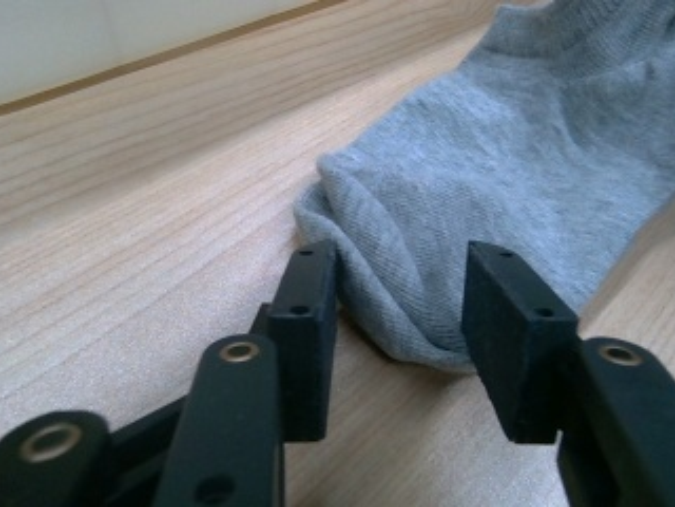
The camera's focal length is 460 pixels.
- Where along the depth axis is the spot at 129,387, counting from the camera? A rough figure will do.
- The spot at 129,387 sits about 4 in away.
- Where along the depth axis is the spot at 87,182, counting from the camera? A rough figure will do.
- The spot at 87,182 sits about 5 in away.
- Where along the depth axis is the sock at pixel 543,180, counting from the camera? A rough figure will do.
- The sock at pixel 543,180 sits about 5 in away.
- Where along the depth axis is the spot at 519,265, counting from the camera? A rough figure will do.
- The spot at 519,265 sits about 3 in away.
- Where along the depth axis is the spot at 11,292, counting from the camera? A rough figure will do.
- The spot at 11,292 sits about 4 in away.
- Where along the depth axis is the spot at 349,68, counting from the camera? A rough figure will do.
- The spot at 349,68 sits about 6 in away.
